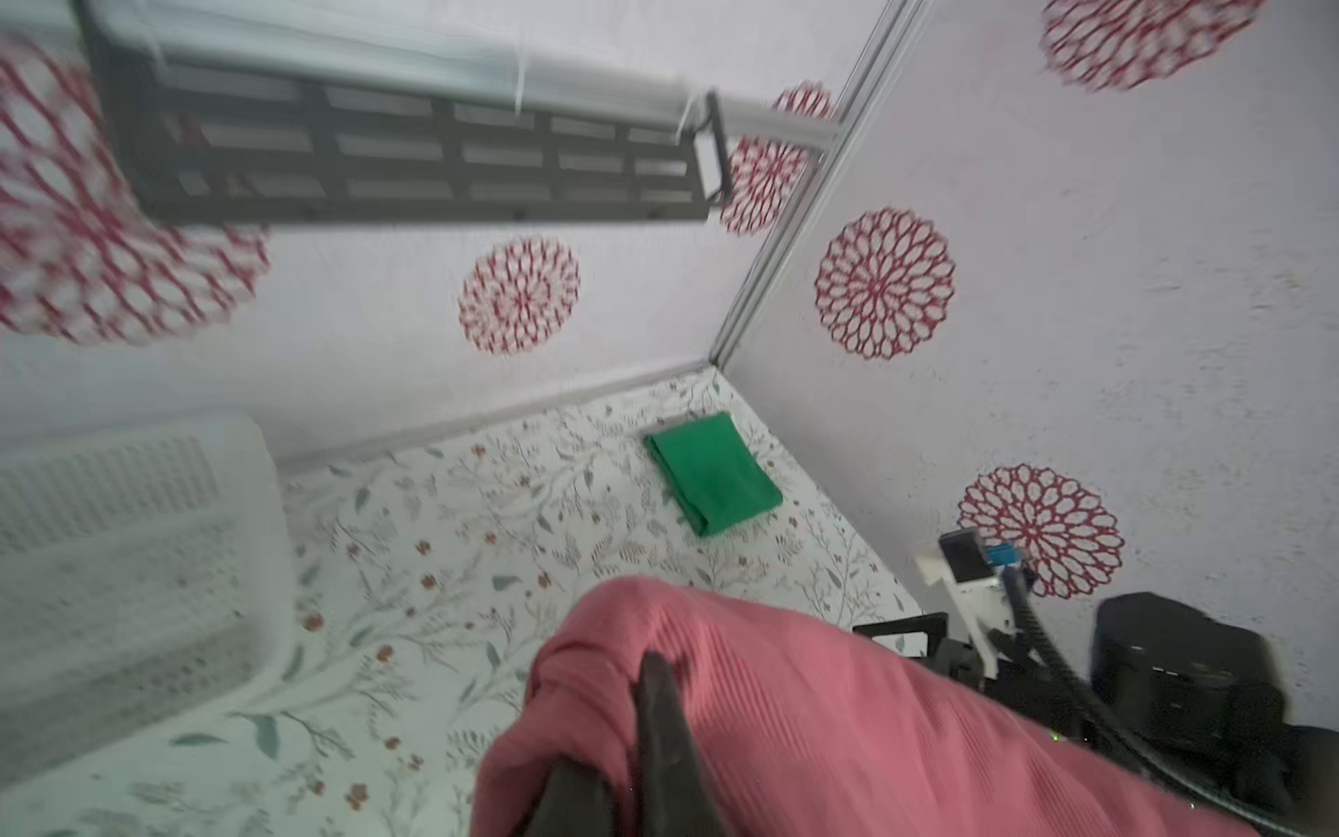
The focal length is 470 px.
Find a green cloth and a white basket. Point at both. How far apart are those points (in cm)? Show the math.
Green cloth: pixel (722, 486), depth ≈ 68.6 cm
White basket: pixel (146, 553), depth ≈ 44.1 cm
Difference in the image plane ≈ 59.1 cm
Depth difference = 68.6 − 44.1 = 24.5 cm
Straight-line distance = √(difference in the image plane² + depth difference²) = √(59.1² + 24.5²) = 64.0 cm
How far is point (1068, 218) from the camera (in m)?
0.531
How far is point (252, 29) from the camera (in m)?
0.291
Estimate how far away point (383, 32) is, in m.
0.337
